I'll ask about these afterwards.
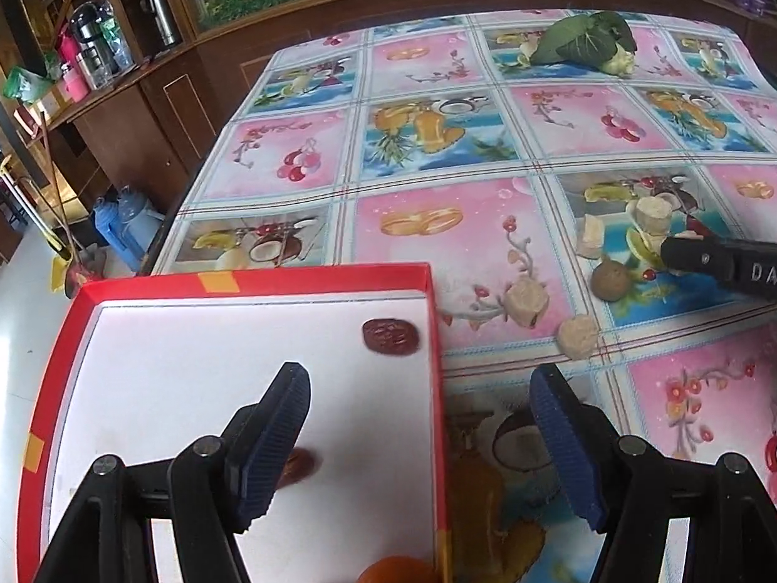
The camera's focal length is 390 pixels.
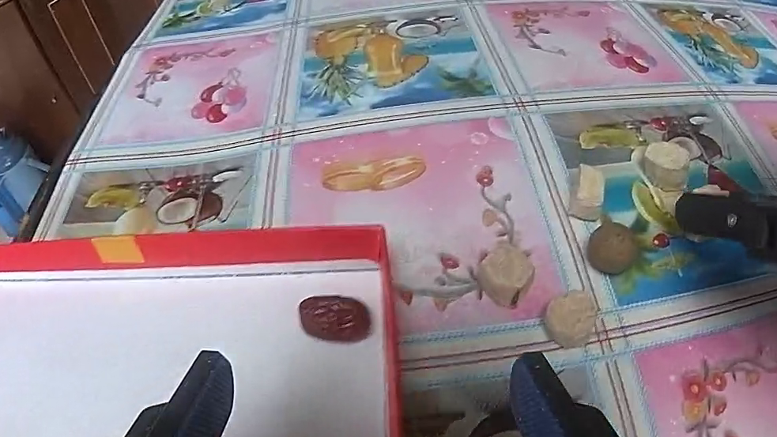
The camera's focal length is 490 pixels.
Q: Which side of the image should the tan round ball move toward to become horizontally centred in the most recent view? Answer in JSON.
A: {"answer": "left"}
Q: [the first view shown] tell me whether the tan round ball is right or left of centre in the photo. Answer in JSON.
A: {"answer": "right"}
